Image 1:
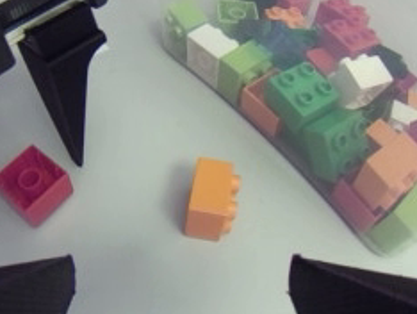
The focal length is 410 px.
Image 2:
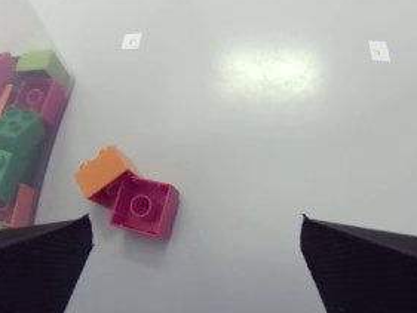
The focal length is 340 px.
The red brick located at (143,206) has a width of 37 millimeters.
